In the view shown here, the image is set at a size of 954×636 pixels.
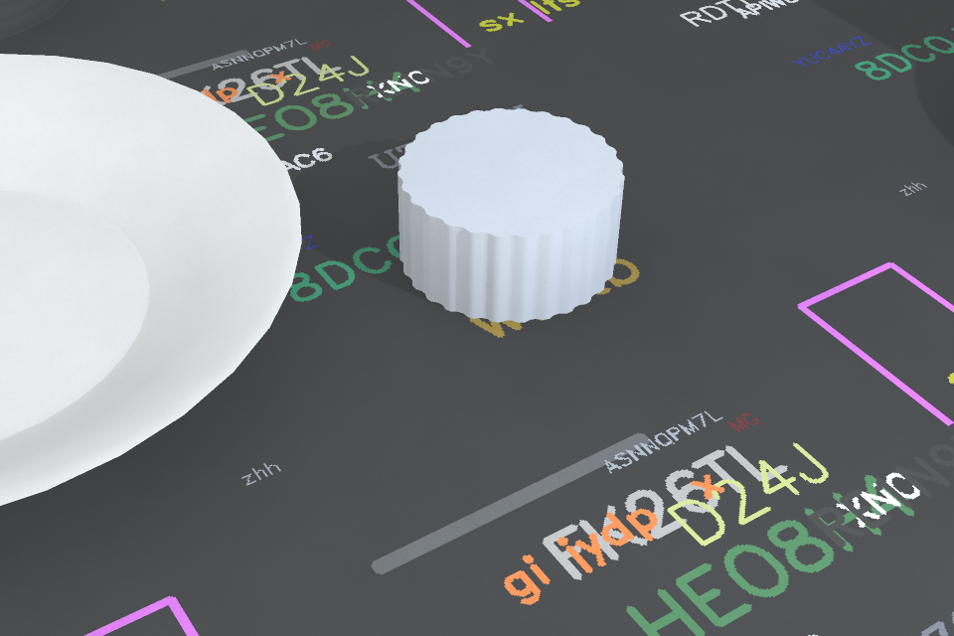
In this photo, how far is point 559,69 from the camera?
451 mm

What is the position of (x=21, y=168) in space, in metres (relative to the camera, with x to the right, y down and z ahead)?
(-0.128, -0.042, 0.392)

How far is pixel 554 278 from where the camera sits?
13.74 inches

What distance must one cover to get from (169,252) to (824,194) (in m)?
0.18

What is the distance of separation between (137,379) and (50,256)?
0.06 metres

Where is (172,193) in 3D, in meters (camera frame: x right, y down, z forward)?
(-0.082, -0.034, 0.377)

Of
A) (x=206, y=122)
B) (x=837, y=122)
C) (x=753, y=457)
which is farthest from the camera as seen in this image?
(x=837, y=122)

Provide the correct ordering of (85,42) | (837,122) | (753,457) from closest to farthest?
(753,457) < (837,122) < (85,42)

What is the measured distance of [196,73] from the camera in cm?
44.6

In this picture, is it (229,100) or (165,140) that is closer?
(165,140)

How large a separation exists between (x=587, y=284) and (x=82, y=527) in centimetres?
13.7

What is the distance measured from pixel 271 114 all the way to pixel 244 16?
0.209ft

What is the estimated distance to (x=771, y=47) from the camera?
464 mm

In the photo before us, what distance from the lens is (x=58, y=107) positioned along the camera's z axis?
398 mm

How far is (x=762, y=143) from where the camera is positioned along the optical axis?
0.42 meters

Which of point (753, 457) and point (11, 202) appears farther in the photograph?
point (11, 202)

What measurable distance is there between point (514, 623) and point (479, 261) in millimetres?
97

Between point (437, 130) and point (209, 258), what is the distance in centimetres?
7.0

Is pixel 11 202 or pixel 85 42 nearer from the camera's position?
pixel 11 202

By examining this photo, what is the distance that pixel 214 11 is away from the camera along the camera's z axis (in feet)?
1.57

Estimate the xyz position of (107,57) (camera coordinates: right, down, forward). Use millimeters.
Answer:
(-120, -85, 453)

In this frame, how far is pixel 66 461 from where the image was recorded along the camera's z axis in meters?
0.29

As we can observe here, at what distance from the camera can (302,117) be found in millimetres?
427
